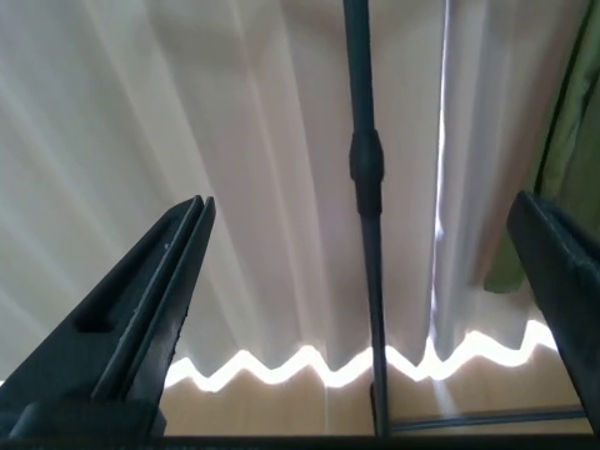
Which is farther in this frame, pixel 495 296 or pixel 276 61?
pixel 495 296

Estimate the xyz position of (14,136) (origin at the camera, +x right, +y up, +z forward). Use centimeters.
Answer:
(-44.4, 13.8, 66.2)

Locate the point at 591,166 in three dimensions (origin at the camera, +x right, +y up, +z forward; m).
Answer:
(0.476, 0.095, 0.622)

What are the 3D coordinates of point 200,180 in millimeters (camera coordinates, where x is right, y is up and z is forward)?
(-172, 78, 724)

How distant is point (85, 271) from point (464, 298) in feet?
2.737

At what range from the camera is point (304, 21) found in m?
0.545

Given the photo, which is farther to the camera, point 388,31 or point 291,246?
point 291,246

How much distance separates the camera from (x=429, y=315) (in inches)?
37.23

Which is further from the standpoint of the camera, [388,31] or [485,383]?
[485,383]

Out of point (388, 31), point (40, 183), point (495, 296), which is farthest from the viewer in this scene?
point (495, 296)

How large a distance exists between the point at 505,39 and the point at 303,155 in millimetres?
349

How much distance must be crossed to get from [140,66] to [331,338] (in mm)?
726

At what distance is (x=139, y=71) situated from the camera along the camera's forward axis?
603 millimetres

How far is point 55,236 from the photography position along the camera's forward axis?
0.810 m

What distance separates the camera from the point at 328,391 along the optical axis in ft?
3.539

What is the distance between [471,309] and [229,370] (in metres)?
0.680

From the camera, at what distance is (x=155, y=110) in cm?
64.5

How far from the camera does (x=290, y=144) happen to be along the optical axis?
672 millimetres

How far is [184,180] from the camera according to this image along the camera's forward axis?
0.737m

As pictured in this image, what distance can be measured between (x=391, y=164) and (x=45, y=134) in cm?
55.6

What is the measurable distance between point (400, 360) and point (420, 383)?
7.5cm

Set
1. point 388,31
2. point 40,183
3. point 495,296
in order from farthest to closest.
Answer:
point 495,296
point 40,183
point 388,31

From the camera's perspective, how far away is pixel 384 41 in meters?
0.574
